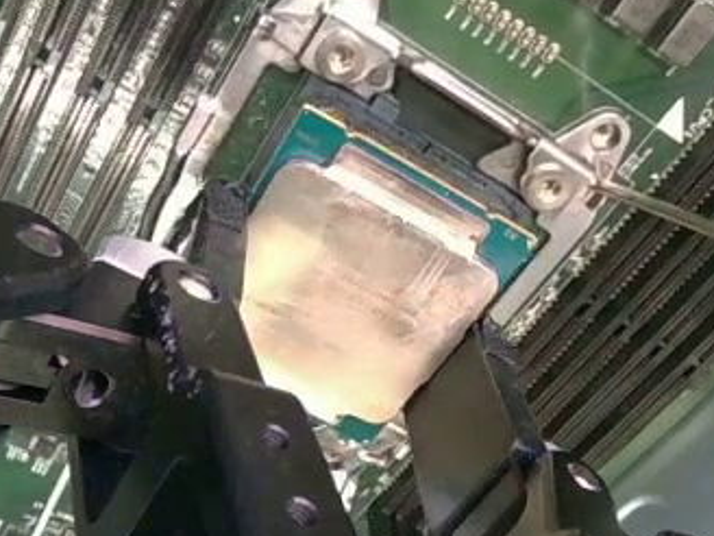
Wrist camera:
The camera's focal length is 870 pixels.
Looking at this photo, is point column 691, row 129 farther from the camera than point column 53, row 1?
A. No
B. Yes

B.

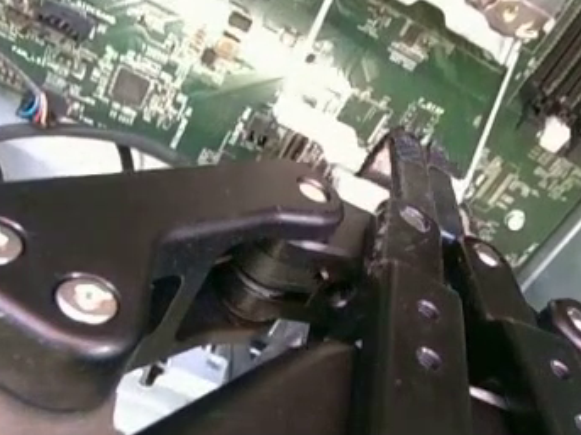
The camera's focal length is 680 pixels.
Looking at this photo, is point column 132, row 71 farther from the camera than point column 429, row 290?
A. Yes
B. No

A.

